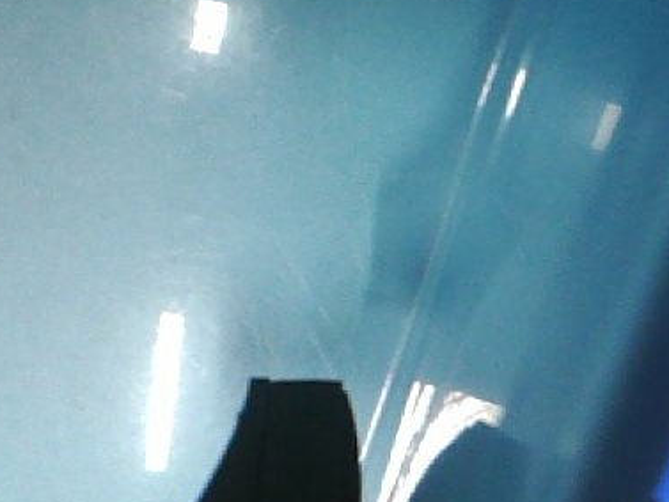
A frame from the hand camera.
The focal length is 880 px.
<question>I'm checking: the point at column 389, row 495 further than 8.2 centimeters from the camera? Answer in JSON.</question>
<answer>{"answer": true}</answer>
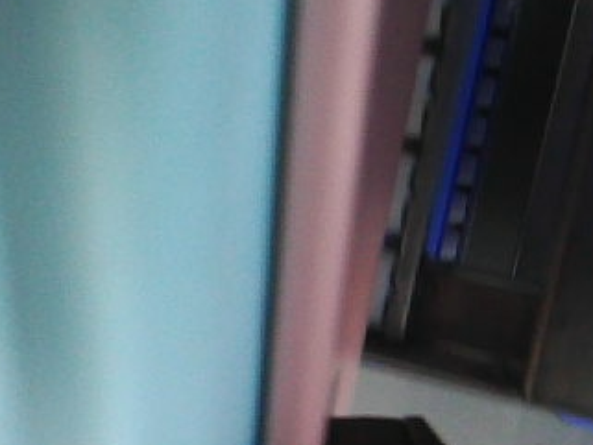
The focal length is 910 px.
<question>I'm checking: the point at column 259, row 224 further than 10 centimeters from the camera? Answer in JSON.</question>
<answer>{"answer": false}</answer>
